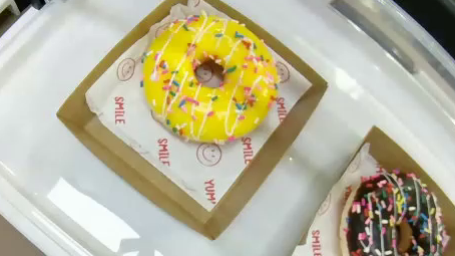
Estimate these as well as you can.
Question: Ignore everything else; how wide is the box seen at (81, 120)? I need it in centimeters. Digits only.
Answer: 13.6

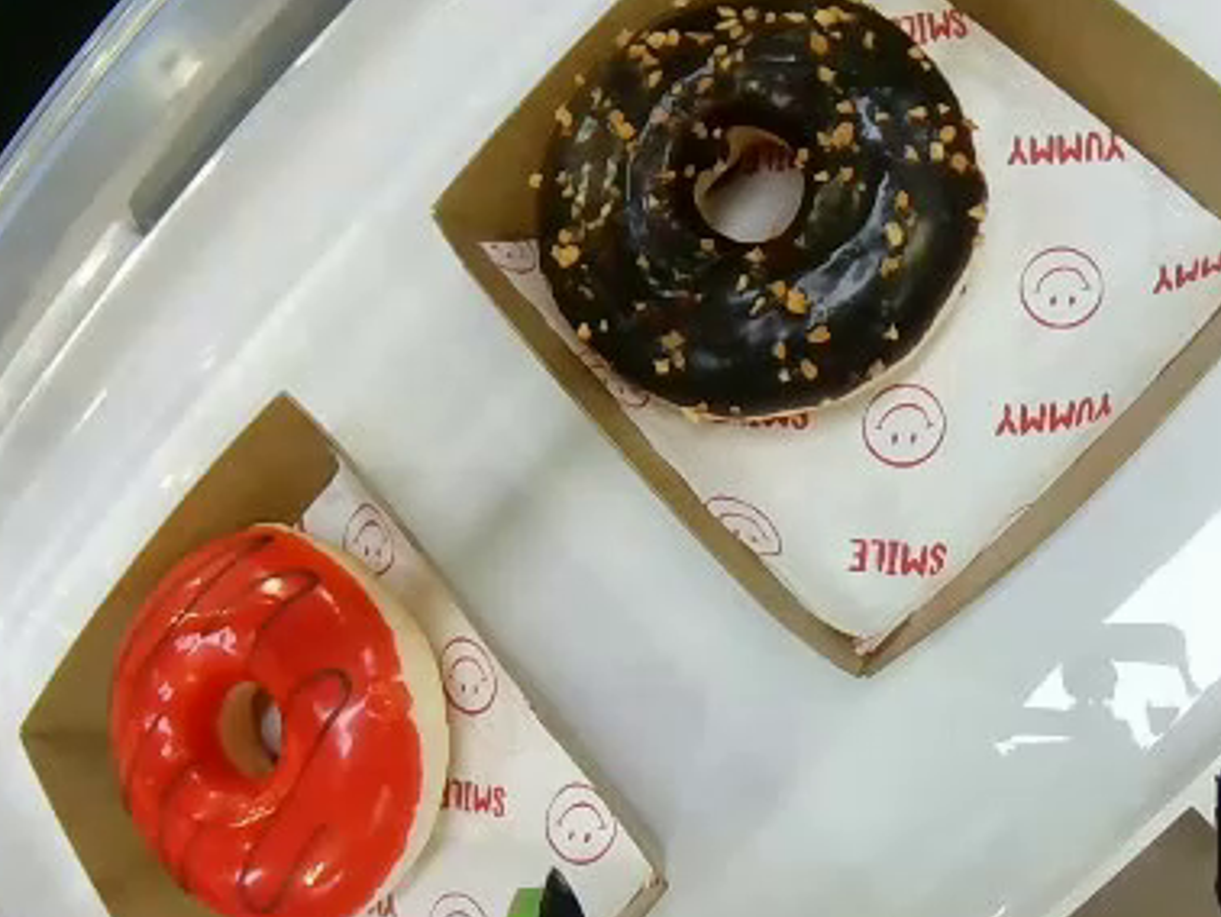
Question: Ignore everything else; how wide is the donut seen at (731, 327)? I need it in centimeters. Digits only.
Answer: 9.2

